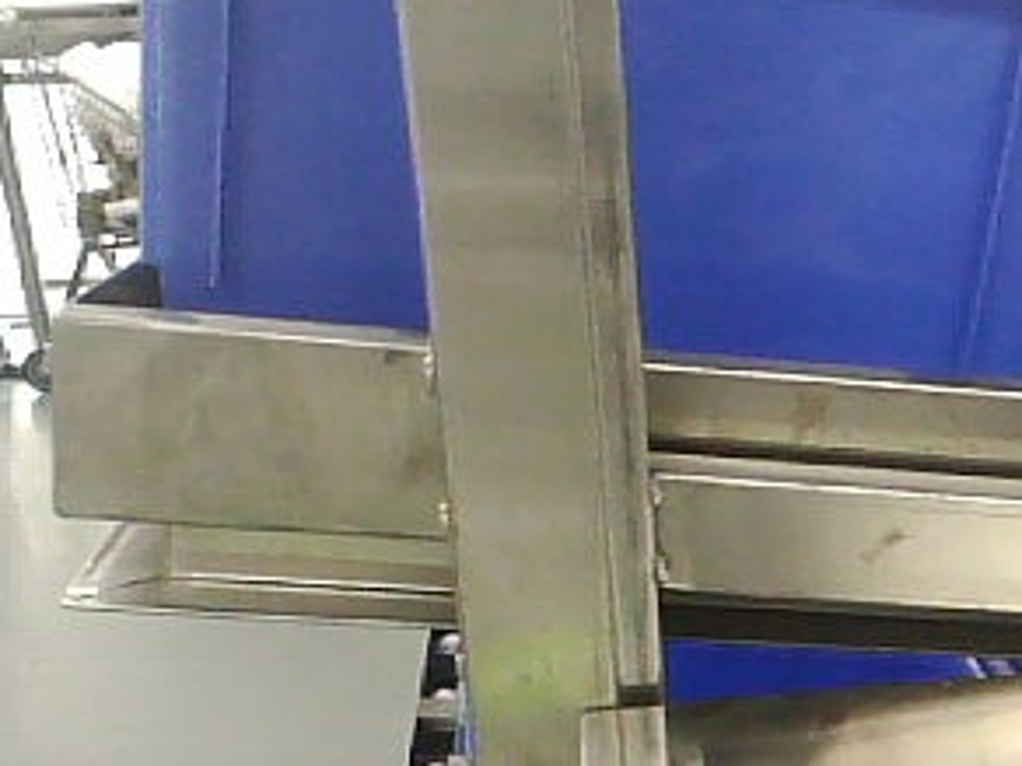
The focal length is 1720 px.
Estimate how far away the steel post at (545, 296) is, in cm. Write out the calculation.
True size ≈ 5.7 cm
Edges: (432, 308), (634, 287)
Apparent size = √((634 − 432)² + (308 − 287)²) = 203 px
Depth = focal length × true size ÷ apparent size = 1720 × 5.7 ÷ 203 = 48.3 cm
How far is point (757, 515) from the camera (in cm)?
52.6
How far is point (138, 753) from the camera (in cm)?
203.5
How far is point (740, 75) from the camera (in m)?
0.600
